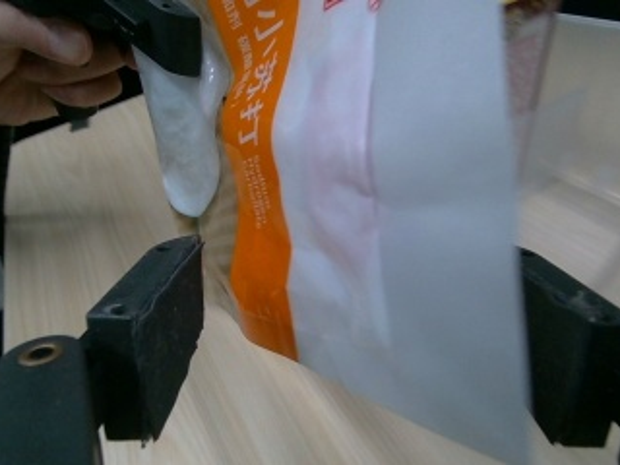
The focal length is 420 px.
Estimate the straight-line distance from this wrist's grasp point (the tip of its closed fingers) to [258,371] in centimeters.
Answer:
11.7

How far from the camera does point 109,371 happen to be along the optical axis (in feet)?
0.217

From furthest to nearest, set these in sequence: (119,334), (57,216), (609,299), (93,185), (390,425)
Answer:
(93,185) → (57,216) → (609,299) → (390,425) → (119,334)

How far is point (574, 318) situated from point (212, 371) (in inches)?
7.01

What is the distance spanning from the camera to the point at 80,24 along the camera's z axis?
0.568 feet

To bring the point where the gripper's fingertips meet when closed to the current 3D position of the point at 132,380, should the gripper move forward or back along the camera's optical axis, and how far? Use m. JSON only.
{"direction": "back", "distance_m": 0.046}

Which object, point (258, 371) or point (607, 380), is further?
point (258, 371)

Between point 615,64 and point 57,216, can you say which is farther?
point 57,216

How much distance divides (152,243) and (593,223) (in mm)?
280

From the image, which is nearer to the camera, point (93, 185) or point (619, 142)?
point (619, 142)

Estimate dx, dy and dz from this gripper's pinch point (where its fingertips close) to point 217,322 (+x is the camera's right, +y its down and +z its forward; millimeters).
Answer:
(-56, 44, 121)

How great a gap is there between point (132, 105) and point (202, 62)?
15.94 inches

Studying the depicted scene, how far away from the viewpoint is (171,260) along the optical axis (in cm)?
8.4

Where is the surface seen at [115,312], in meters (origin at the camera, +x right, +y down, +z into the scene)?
(-0.032, 0.013, 0.067)

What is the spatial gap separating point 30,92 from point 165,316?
219 mm

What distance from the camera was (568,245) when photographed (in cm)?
23.6

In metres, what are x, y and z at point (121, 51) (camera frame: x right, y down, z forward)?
(-0.091, -0.087, 0.199)

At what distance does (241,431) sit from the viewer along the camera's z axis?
0.186 meters

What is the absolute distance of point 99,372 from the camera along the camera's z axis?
0.066 m

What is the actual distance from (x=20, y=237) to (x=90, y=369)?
33.3 centimetres

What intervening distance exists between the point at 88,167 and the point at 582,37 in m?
0.408

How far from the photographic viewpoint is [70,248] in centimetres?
30.8

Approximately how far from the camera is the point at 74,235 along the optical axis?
0.320m

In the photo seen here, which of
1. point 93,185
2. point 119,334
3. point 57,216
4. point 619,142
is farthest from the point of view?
point 93,185

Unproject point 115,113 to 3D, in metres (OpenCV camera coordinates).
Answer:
(-0.235, -0.144, 0.499)

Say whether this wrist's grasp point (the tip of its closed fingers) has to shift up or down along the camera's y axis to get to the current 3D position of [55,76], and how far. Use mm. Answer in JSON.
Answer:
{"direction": "up", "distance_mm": 86}

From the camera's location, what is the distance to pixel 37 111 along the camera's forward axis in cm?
23.6
